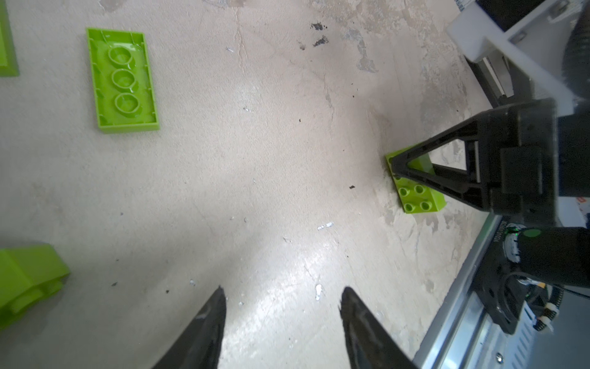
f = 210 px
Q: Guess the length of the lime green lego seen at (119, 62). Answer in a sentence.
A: I'd guess 6.6 cm.
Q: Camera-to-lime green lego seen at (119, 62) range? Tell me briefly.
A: Looks like 13.7 cm.
